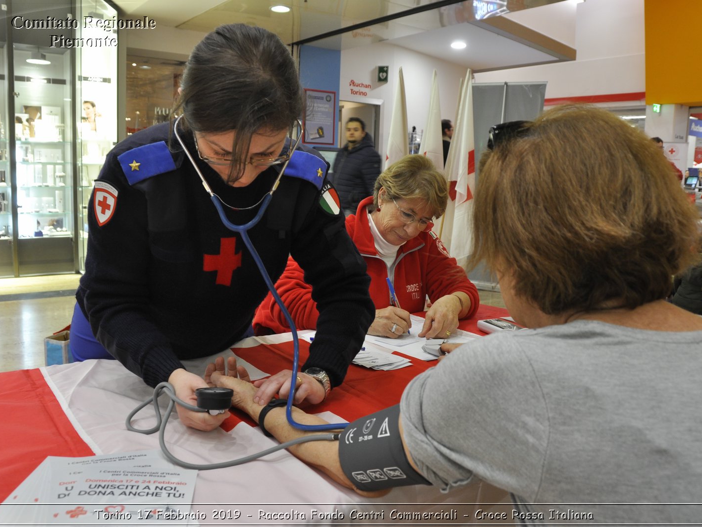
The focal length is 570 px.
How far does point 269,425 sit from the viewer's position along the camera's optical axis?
3.37 ft

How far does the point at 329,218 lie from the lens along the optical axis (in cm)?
139

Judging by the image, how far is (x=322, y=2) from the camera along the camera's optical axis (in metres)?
6.01

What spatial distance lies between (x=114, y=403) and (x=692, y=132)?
10.2 metres

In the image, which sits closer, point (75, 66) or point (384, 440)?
point (384, 440)

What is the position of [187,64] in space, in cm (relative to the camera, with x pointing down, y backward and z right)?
(-37, -105, -30)

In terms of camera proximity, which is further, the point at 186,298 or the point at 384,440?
the point at 186,298

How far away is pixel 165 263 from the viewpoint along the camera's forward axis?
3.97 ft

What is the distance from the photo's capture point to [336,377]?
1238 millimetres

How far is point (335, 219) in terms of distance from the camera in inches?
55.0

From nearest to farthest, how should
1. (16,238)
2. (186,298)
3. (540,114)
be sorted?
1. (540,114)
2. (186,298)
3. (16,238)

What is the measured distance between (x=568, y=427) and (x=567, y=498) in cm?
9

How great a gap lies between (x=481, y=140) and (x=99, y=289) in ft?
17.5

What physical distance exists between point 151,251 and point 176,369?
0.27 metres

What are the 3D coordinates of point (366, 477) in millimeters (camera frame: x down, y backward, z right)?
(311, -827, 22)

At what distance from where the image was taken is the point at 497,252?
0.78 metres

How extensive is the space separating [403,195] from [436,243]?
367mm

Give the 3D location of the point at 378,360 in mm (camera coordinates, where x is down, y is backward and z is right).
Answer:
(257, -1510, 72)

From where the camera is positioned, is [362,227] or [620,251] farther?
[362,227]

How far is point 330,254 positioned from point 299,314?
0.44 meters

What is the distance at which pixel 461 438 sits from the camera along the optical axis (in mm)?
695

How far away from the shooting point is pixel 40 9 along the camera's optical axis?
5717 mm

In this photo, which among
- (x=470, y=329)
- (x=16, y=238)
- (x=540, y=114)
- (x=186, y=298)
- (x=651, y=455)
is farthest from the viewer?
(x=16, y=238)
